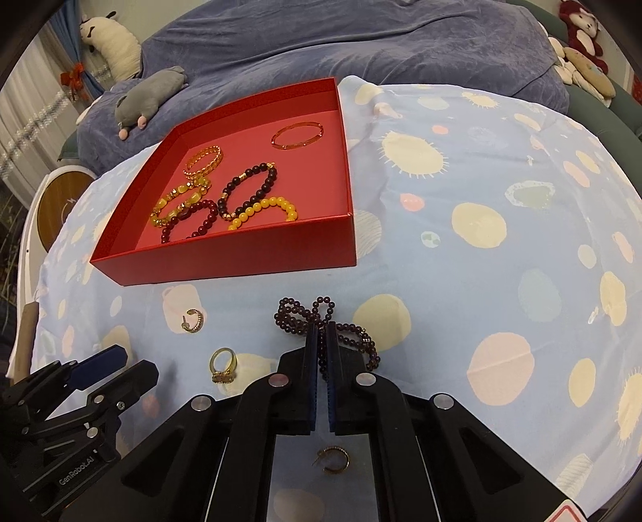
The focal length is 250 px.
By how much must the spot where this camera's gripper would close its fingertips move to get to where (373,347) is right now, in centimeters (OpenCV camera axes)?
(2.7, 0.6, 0.1)

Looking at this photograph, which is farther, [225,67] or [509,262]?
[225,67]

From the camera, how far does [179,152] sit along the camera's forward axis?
11.52 inches

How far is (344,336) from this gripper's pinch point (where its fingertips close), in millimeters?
16

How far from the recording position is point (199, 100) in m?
0.681

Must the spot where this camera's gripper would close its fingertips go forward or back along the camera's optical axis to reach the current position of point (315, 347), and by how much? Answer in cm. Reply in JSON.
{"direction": "back", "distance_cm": 2.8}

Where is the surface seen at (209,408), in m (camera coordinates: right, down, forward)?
(-0.035, 0.043, 0.062)

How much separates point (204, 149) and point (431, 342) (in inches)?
13.35

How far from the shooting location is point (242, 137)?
284mm

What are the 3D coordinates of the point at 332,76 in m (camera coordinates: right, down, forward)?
(0.031, -0.605, 0.604)

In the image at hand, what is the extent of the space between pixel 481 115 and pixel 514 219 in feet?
0.649

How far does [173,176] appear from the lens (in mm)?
279

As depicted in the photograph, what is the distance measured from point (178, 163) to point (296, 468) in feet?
1.237

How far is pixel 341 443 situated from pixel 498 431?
9.1 cm

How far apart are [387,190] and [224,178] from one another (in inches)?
6.81

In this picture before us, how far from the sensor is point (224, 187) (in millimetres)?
234

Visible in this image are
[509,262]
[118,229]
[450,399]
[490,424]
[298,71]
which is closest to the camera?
[450,399]

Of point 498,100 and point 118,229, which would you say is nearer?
point 118,229

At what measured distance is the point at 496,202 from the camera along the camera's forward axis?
0.542ft

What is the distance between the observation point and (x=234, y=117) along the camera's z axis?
0.278m

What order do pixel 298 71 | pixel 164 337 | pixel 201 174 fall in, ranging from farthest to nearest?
pixel 298 71 → pixel 201 174 → pixel 164 337

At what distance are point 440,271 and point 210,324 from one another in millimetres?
160

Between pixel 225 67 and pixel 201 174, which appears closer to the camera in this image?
pixel 201 174

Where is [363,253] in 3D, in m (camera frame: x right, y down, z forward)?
(0.027, -0.011, 0.164)

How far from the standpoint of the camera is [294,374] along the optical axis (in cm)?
8.4

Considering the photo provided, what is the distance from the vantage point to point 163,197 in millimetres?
258

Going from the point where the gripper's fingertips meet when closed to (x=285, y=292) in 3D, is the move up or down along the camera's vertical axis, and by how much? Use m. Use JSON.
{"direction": "up", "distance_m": 0.022}
